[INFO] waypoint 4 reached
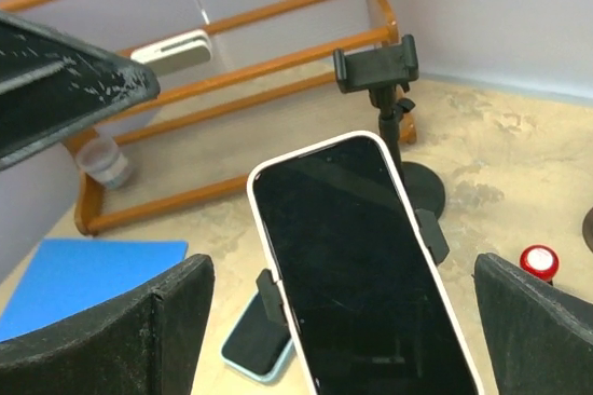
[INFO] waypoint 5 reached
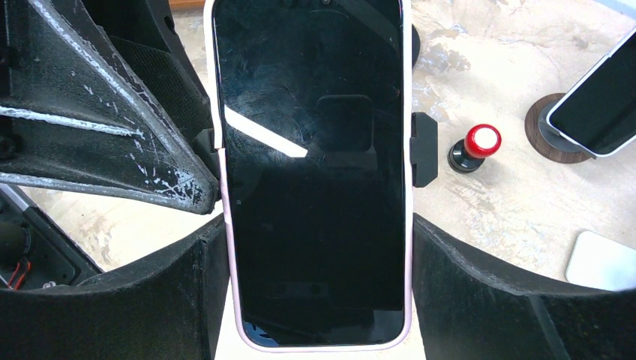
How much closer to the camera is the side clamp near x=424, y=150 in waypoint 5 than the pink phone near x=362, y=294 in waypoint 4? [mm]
101 mm.
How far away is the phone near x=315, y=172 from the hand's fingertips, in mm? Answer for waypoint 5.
31 mm.
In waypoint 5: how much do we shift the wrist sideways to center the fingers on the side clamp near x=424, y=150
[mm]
39 mm right.
